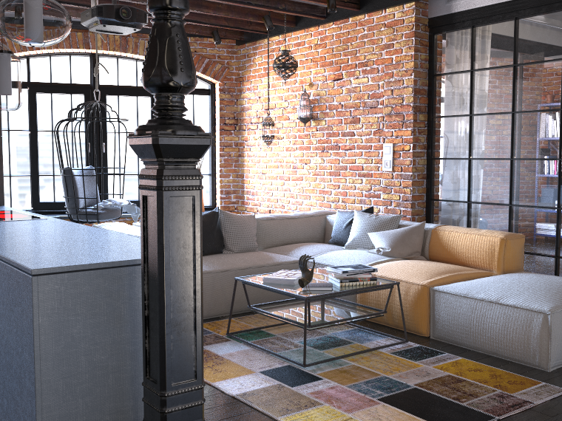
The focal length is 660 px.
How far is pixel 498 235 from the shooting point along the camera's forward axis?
4.80 metres

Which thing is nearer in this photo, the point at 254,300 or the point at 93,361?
the point at 93,361

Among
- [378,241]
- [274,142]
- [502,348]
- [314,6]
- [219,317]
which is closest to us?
[502,348]

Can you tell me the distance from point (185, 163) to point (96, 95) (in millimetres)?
6301

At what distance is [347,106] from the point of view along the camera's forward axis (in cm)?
654

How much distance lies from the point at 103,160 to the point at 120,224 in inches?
117

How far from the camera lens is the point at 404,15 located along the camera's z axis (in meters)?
5.86

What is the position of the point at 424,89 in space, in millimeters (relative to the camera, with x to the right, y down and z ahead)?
(1304, -1102, 5899)

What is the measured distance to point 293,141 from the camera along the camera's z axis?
7.29m

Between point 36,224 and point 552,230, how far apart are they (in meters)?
3.69

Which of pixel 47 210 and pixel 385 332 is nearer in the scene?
pixel 385 332

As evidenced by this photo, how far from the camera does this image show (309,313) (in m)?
3.77

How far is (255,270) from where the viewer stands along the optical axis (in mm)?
5080

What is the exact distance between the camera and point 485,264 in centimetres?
481

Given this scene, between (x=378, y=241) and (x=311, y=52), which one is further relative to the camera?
(x=311, y=52)

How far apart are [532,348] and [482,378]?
408mm

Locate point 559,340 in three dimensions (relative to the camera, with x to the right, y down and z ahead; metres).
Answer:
(1.57, 0.73, 3.63)

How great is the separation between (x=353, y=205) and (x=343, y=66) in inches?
55.3

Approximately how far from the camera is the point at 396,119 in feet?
19.7

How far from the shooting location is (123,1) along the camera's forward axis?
21.3 feet

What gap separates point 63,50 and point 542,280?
5.85 m

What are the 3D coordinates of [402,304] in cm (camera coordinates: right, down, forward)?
(83, 64, 443)

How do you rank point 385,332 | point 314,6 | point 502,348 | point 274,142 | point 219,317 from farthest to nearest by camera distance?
1. point 274,142
2. point 314,6
3. point 219,317
4. point 385,332
5. point 502,348
